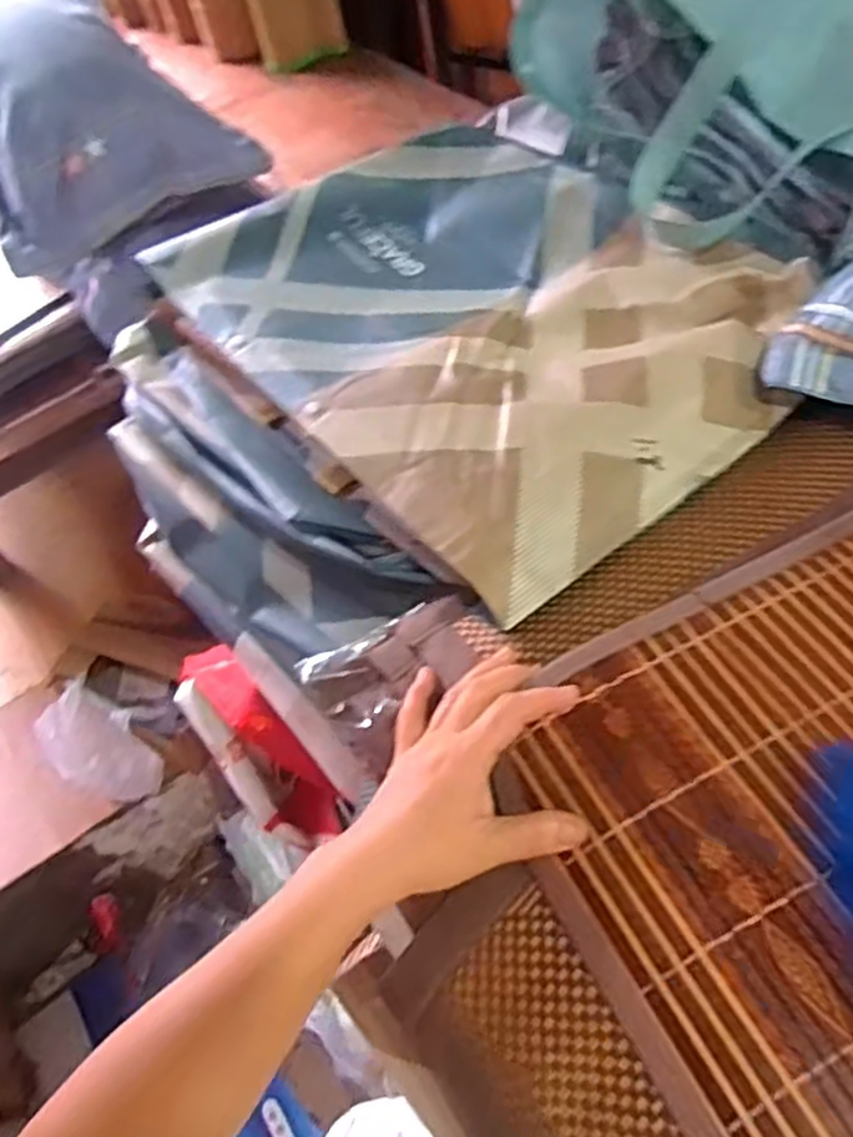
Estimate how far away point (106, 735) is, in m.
1.203
